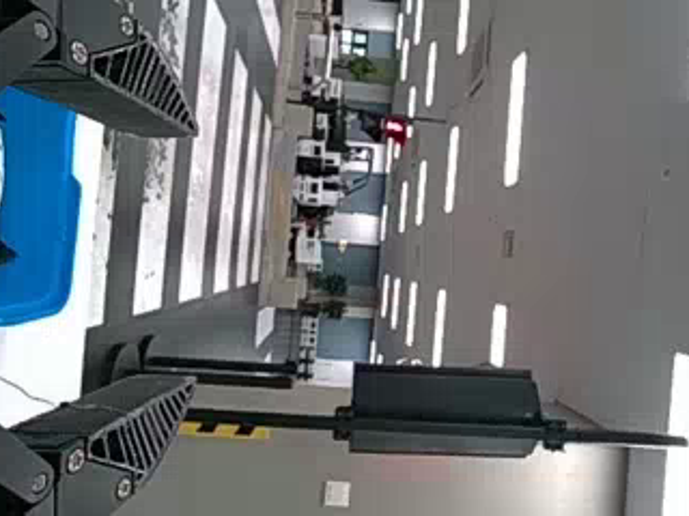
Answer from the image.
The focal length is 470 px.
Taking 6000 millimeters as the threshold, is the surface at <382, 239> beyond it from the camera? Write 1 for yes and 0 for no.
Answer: 1
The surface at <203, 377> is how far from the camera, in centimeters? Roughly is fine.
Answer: Around 231 centimeters
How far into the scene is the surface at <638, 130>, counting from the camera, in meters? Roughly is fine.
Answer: Around 2.54 meters
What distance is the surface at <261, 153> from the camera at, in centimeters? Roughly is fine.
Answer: Around 576 centimeters
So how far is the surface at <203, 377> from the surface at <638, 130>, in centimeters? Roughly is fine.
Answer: Around 269 centimeters
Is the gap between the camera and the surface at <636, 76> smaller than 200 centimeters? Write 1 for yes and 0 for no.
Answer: 0
